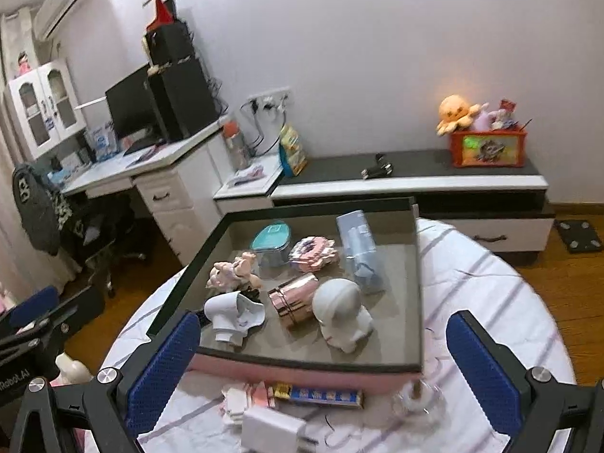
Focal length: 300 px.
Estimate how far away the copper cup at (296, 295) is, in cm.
31.5
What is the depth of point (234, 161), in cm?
149.3
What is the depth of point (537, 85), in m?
0.980
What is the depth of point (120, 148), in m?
1.765
